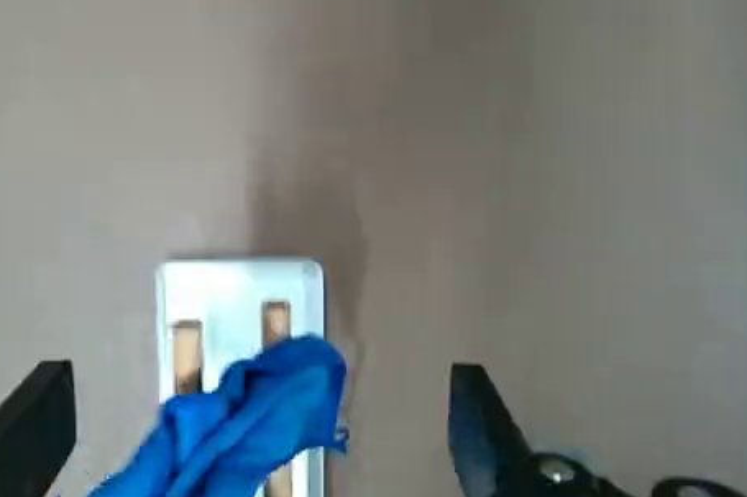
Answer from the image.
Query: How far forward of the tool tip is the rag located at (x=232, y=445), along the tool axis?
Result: ~0.105 meters.
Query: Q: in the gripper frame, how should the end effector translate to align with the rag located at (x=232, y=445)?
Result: Left 0.022 meters and down 0.083 meters.
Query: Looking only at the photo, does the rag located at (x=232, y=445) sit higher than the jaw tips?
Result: No.
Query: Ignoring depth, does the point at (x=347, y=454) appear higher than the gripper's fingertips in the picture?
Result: No.
